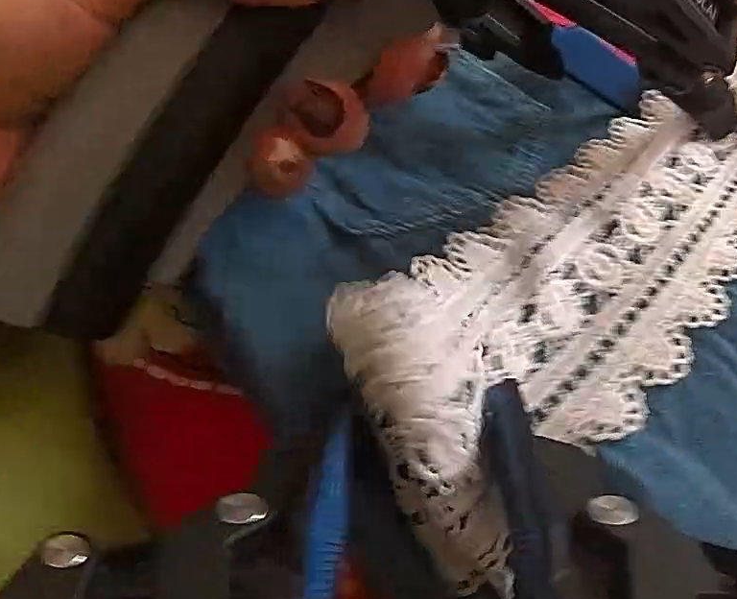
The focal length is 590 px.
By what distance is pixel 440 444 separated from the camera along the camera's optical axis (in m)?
0.110

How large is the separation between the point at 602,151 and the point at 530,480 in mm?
117

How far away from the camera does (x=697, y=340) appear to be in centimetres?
13.1

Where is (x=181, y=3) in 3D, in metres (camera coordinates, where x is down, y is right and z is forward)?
(-0.055, -0.037, 0.098)

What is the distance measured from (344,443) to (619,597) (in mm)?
57

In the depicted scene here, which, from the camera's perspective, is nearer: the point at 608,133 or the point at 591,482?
the point at 591,482

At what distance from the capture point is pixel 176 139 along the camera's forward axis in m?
0.108

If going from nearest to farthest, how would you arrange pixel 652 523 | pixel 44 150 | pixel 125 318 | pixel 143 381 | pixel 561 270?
pixel 652 523
pixel 44 150
pixel 125 318
pixel 561 270
pixel 143 381

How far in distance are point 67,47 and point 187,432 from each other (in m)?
0.104

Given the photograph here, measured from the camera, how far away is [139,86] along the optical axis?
10.1cm

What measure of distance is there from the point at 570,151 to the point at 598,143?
0.045 feet

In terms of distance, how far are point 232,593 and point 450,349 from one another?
0.232ft

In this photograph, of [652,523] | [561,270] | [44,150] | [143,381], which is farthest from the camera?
[143,381]

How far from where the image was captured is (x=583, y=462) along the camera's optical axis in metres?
0.092

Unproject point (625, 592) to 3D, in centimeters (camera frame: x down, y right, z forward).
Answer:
(3.8, 3.1, 6.3)

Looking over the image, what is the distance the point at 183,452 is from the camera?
153mm

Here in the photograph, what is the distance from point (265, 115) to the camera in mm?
114

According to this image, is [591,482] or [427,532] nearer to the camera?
[591,482]

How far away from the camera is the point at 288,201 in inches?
7.01

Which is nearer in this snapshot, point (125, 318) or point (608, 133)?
point (125, 318)

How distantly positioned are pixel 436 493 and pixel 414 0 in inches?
3.98

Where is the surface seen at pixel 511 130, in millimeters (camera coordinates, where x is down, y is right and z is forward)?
(-60, 50, 199)

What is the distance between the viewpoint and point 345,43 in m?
0.114
